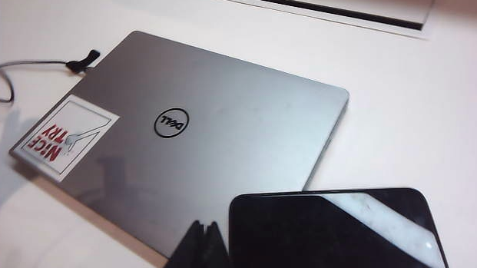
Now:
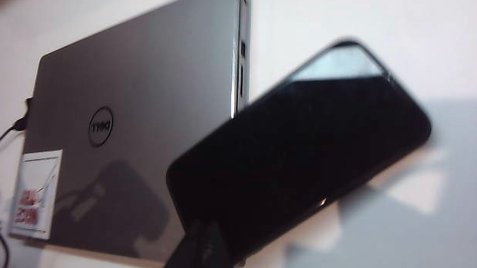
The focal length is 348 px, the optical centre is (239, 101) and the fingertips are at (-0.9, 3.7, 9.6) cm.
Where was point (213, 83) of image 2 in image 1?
[294, 156]
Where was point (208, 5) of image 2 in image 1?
[316, 96]
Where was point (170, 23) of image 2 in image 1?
[276, 87]
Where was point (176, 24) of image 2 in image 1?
[280, 91]
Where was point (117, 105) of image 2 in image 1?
[196, 117]
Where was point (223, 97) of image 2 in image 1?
[297, 173]
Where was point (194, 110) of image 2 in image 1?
[267, 166]
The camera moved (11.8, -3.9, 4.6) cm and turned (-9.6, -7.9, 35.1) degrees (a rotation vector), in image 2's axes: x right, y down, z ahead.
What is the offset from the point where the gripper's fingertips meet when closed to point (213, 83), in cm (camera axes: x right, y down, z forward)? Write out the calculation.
Match in image 1: (294, 156)
Lens distortion: small
Corrected for the turn = (294, 156) rotated by (9.6, 7.9, -35.1) degrees = (346, 44)
Shift in x = 346 - 213 = 133 px
Pixels from centre = 346 - 239 = 107 px
Depth = (focal length * move right - pixels from centre * move ahead) / shift = (348 * 11.8 - 107 * 4.6) / 133 = (4106.4 - 492.2) / 133 = 3614.2 / 133 = 27.2 cm
Right of the camera = (x - centre x) * depth / focal length = (213 - 239) * 27.2 / 348 = -2.0 cm
Down from the camera = (y - centre y) * depth / focal length = (83 - 101) * 27.2 / 348 = -1.4 cm
From the fingertips = (right, down, depth) - fingertips = (-2.0, -1.4, 27.2) - (-0.9, 3.7, 9.6) = (-1.1, -5.1, 17.6) cm
If I closed now, would that point be between the fingertips? no
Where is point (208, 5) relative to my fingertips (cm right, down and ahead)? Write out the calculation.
Match in image 1: (316, 96)
Lens distortion: small
Corrected for the turn = (316, 96) rotated by (9.6, 7.9, -35.1) degrees = (332, -22)
Shift in x = 332 - 208 = 124 px
Pixels from centre = 332 - 239 = 93 px
Depth = (focal length * move right - pixels from centre * move ahead) / shift = (348 * 11.8 - 93 * 4.6) / 124 = (4106.4 - 427.8) / 124 = 3678.6 / 124 = 29.7 cm
Right of the camera = (x - centre x) * depth / focal length = (208 - 239) * 29.7 / 348 = -2.6 cm
Down from the camera = (y - centre y) * depth / focal length = (5 - 101) * 29.7 / 348 = -8.2 cm
From the fingertips = (right, down, depth) - fingertips = (-2.6, -8.2, 29.7) - (-0.9, 3.7, 9.6) = (-1.7, -11.9, 20.1) cm
If I closed now, would that point be between the fingertips? no
